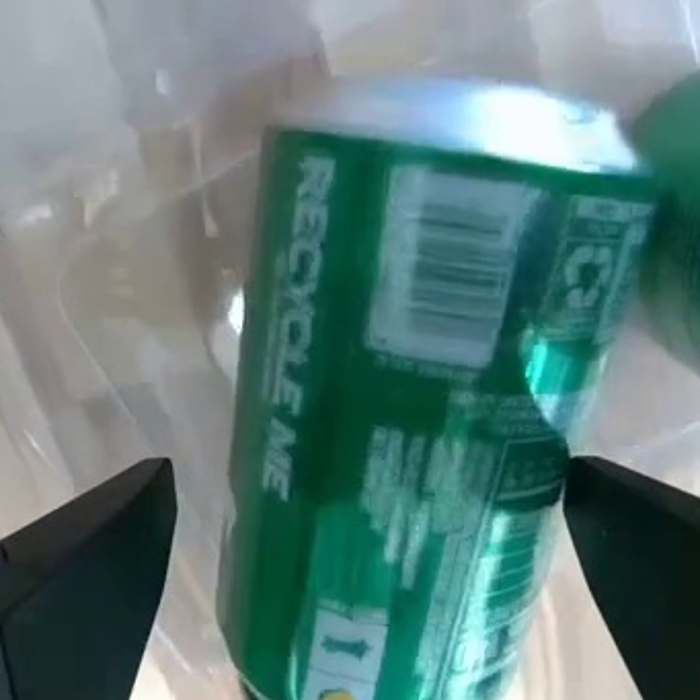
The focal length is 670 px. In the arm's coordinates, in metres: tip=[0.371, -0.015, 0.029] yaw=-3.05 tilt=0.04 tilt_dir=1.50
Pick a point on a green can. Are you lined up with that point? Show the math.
Green can: at (417, 391)
Going straight down, the gripper lands at: (379, 485)
Offset right in the picture ≈ 0.002 m
Offset up in the picture ≈ 0.025 m
Picture right, in the arm's axes = (cos(yaw), sin(yaw)) = (cos(-3.05), sin(-3.05)) = (-0.996, -0.091)
Picture up, in the arm's axes = (-sin(yaw), cos(yaw)) = (0.091, -0.996)
Move = offset right · picture right + offset up · picture up = 0.002 · (-0.996, -0.091) + 0.025 · (0.091, -0.996) = (0.000, -0.025) m
Goal = tip + move = (0.371, -0.015) + (0.000, -0.025) = (0.371, -0.040) m
Length of the move = √(0.000² + (-0.025)²) = 0.025 m
Lined up (within 0.02 m)? 0.025 ≥ 0.02, so no
